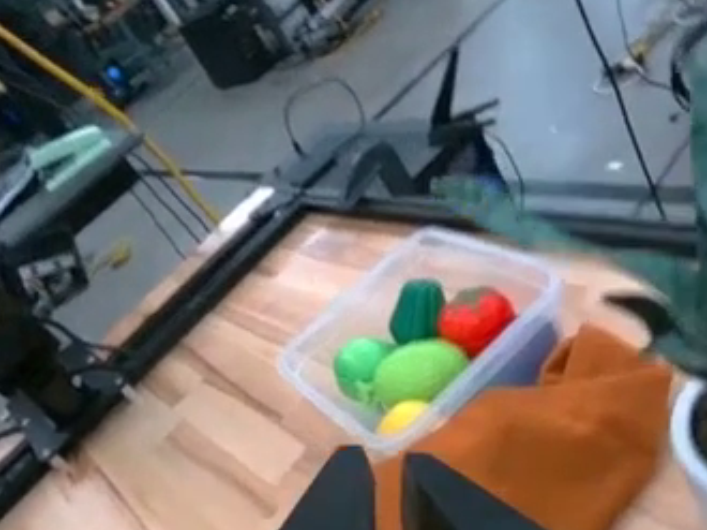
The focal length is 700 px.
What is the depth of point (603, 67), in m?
2.468
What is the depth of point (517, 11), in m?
3.254
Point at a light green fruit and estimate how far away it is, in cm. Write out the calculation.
Pixel: (358, 359)
Edges: (345, 393), (370, 339)
Size in the image = sqrt((370 - 345)**2 + (393 - 339)**2) = 60 px
True size ~ 4.5 cm
Depth = focal length * true size / size in the image = 700 * 4.5 / 60 = 52.5 cm
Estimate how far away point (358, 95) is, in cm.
360.6
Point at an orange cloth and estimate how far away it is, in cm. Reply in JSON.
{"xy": [558, 443], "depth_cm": 37.8}
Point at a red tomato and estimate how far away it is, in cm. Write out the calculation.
Pixel: (476, 314)
Edges: (450, 342), (498, 294)
Size in the image = sqrt((498 - 450)**2 + (342 - 294)**2) = 68 px
True size ~ 4.8 cm
Depth = focal length * true size / size in the image = 700 * 4.8 / 68 = 49.4 cm
